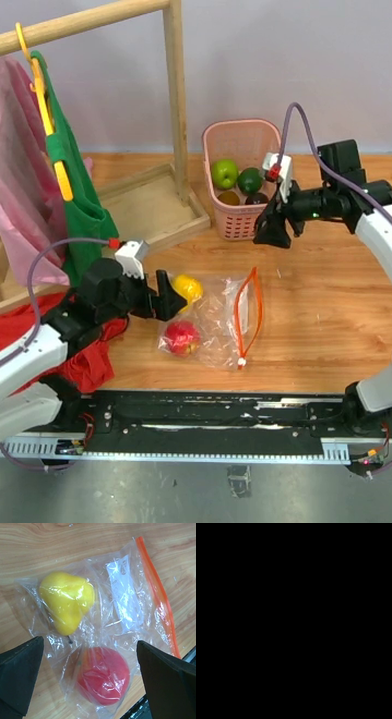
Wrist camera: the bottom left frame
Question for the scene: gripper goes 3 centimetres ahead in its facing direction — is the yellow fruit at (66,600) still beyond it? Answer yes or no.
yes
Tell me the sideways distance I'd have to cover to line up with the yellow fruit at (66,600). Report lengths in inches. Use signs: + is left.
1.2
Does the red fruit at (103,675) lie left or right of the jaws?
right
